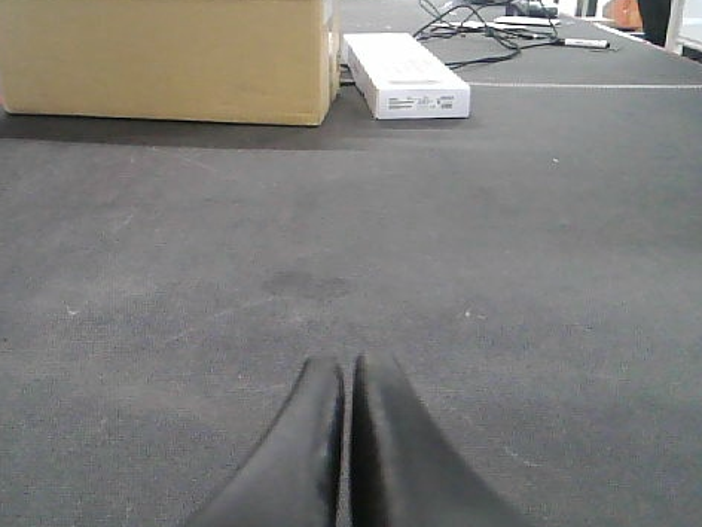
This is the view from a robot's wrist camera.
Along the camera's viewing axis, the belt at 562,270 is 60.1cm out.
The front-to-back separation from the point at 440,247 back to the point at 23,14 is 35.0cm.
Judging by eye, the cardboard box at 153,21 is 98.1cm from the camera.
The camera's distance to the point at 302,192 comes out to 77.4cm.
The point at 473,97 appears at a camera distance of 121.1cm.
As the crow flies, the cardboard box at 153,21 to the point at 302,192 is 39.2cm.
The distance between the lens and the point at 234,258 is 61.8cm.
